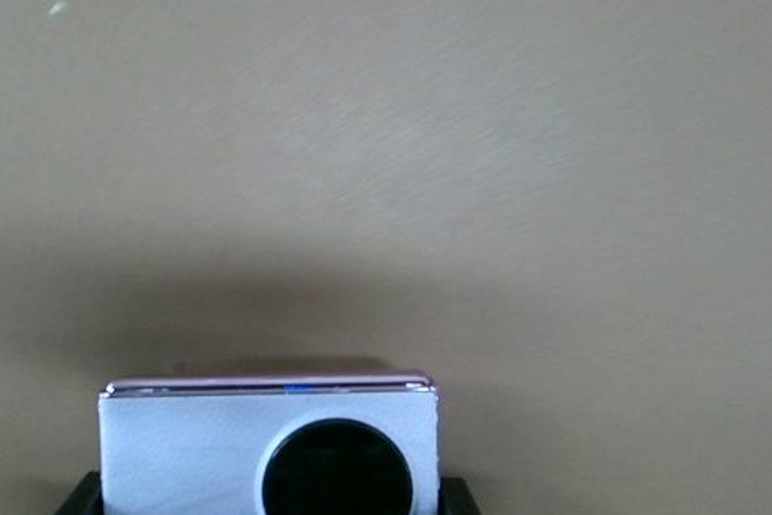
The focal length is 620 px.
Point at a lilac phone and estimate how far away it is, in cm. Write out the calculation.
Position in the image: (270, 495)
Edges: (104, 511), (436, 503)
Size in pixels = √((436 − 104)² + (511 − 503)²) = 332 px
True size ≈ 7.1 cm
Depth = focal length × true size / size in pixels = 620 × 7.1 / 332 = 13.3 cm
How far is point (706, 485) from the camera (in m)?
0.17
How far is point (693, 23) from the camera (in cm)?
15.7
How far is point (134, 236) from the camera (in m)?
0.16
